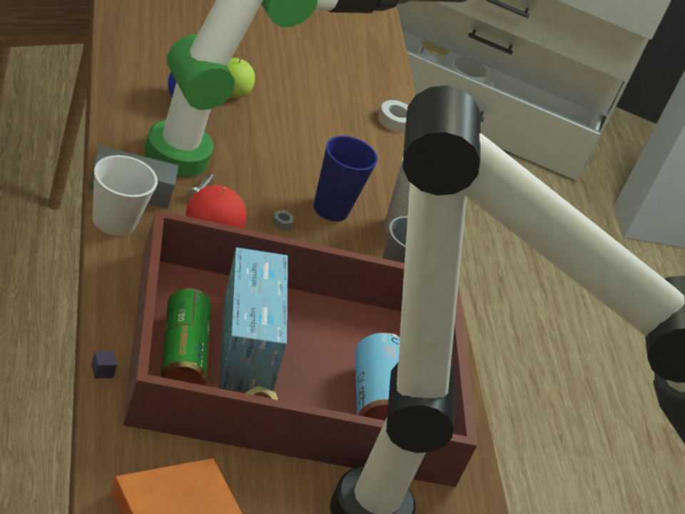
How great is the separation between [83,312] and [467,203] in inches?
77.32

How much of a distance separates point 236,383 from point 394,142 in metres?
0.630

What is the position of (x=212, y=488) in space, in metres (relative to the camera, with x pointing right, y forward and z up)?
(-0.142, 1.719, -0.253)

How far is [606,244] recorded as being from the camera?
147.9cm

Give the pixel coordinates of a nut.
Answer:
[282,220]

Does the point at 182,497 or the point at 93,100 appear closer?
the point at 182,497

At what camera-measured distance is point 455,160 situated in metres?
1.428

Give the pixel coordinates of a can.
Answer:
[187,337]

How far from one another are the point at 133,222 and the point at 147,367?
0.312 metres

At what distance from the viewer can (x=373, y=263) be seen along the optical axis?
6.616 ft

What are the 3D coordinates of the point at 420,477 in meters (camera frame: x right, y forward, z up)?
(0.092, 1.854, -0.260)

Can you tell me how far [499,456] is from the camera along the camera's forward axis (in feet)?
10.314

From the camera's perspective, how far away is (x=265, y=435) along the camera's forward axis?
1801 millimetres

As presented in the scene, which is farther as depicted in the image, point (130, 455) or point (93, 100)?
point (93, 100)

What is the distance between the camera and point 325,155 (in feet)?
6.980

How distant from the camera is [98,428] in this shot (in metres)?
1.771

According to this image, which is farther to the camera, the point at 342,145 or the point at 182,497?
the point at 342,145

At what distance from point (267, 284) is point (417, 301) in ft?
1.238

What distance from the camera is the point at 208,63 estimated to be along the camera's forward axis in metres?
2.049
